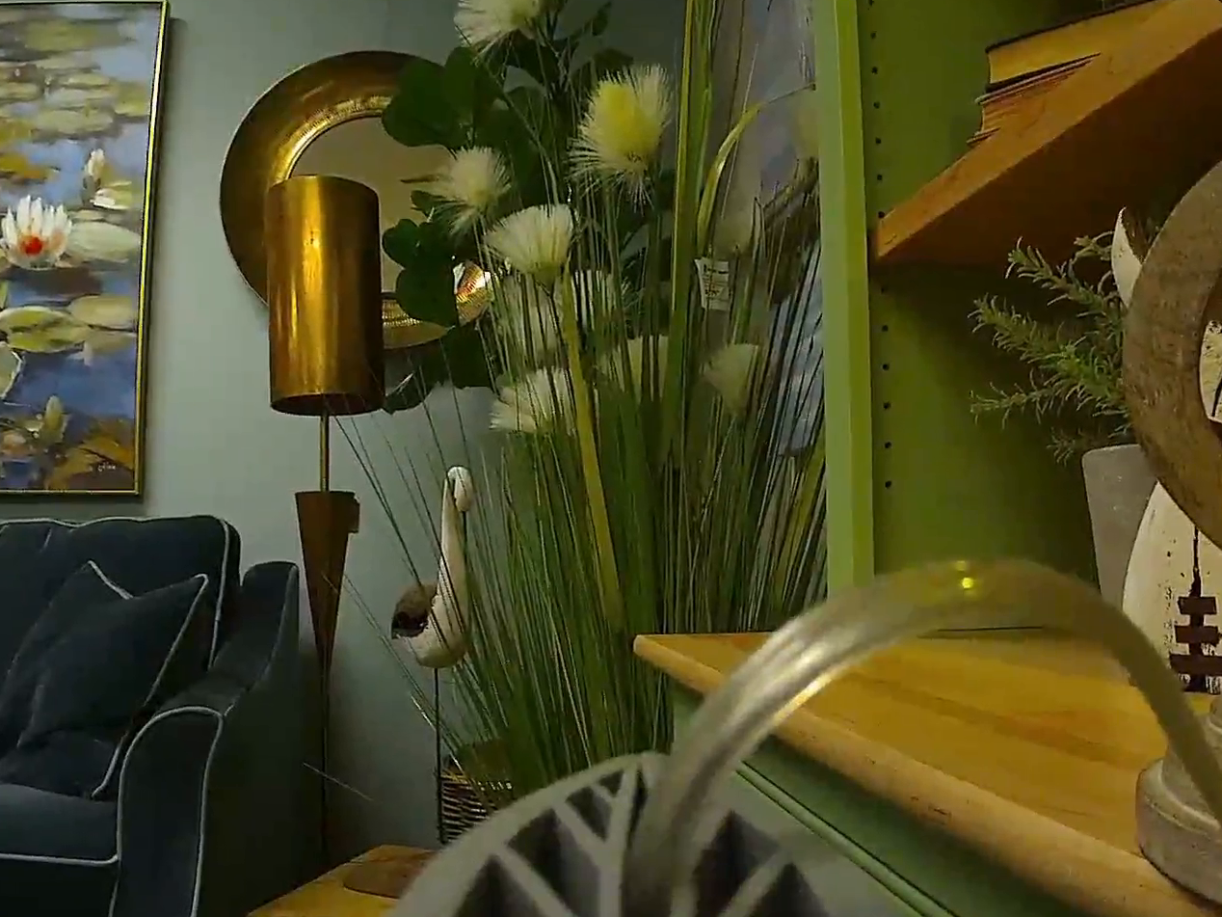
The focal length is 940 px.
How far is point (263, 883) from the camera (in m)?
1.502
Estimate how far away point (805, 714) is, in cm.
39.2
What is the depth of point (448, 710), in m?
2.158
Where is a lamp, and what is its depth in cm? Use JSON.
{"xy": [317, 216], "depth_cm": 167.7}
